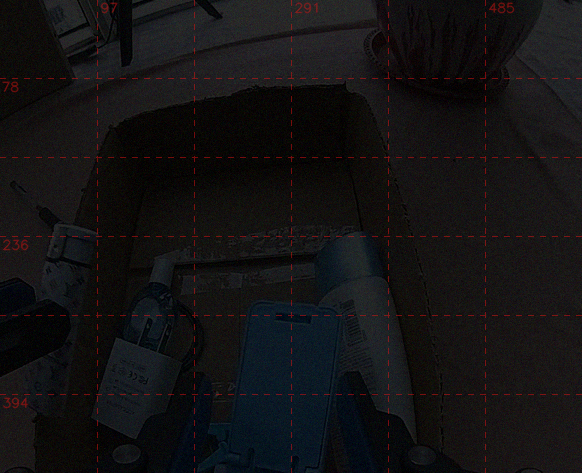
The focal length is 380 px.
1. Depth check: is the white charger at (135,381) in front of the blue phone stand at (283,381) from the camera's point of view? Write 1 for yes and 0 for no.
0
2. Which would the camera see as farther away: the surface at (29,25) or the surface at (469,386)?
the surface at (29,25)
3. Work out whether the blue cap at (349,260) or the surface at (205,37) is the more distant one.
The surface at (205,37) is further.
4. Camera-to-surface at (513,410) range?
Around 172 millimeters.
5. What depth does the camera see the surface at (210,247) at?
The surface at (210,247) sits about 240 millimeters away.
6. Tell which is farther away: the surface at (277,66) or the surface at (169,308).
The surface at (277,66) is deeper.
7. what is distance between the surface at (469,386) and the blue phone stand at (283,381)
Somewhere around 129 millimeters.
